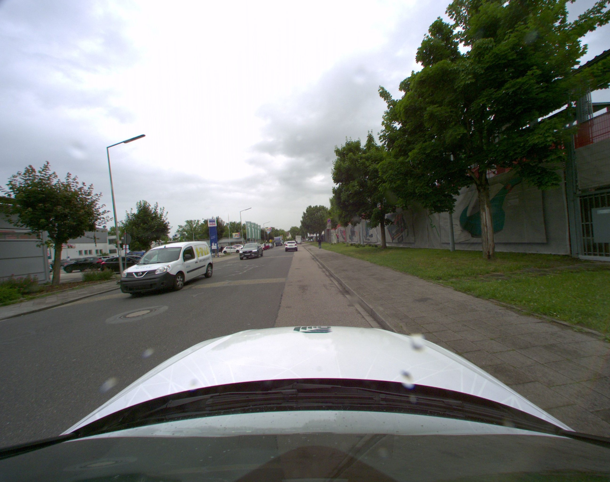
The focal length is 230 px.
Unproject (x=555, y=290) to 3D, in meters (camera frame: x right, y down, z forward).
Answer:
(4.52, 0.92, 4.18)

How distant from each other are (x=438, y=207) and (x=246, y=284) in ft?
26.2

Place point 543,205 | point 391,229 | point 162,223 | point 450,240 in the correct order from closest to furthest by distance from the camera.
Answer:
point 543,205 < point 450,240 < point 391,229 < point 162,223

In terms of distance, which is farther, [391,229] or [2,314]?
[391,229]

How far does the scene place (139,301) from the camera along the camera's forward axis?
7030 millimetres

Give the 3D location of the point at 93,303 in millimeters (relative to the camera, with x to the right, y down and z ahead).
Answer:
(-6976, 2052, 7376)

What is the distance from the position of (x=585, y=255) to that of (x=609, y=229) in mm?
947

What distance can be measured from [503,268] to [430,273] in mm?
2077

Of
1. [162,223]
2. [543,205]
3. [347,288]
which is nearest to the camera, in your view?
[347,288]

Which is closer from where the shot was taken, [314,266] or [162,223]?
[314,266]

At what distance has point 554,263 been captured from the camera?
6.84 meters

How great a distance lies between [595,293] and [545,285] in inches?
27.3

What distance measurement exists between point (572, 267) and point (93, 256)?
349 feet

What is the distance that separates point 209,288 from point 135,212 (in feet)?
67.3

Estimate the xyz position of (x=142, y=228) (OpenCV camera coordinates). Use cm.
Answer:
(-1575, -108, 2162)

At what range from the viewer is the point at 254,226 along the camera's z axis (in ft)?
188

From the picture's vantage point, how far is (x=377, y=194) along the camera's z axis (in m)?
14.9

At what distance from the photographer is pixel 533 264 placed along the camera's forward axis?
6.66 m

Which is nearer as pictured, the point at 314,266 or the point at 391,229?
the point at 314,266

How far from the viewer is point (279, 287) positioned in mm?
7443

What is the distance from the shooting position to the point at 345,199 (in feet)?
54.8

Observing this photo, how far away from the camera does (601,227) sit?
6595 mm

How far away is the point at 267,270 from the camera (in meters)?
12.2
